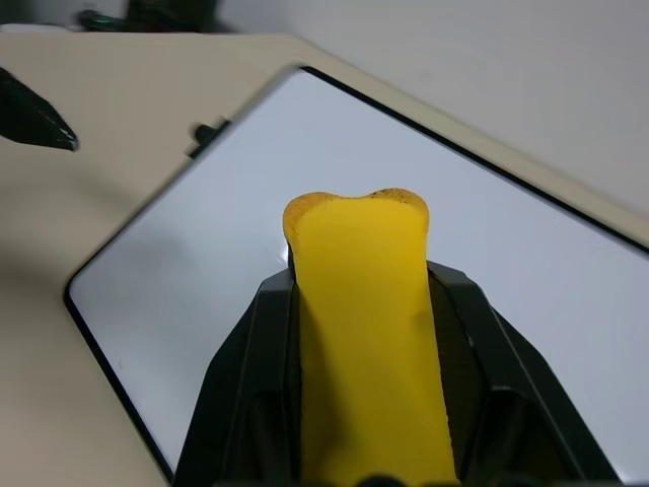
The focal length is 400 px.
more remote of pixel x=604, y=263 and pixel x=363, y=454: pixel x=604, y=263
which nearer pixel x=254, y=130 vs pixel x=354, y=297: pixel x=354, y=297
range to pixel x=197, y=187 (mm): 240
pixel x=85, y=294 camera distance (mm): 228
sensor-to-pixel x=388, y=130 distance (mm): 223
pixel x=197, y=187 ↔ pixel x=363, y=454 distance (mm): 197
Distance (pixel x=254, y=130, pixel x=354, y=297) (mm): 185
